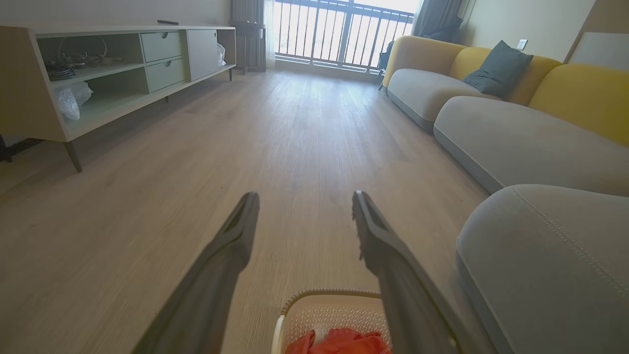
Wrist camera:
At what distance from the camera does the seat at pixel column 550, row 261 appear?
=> roughly 41 cm
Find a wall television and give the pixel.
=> not in frame
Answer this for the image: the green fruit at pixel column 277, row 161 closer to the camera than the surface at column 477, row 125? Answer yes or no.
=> not in view
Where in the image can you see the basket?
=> column 324, row 307
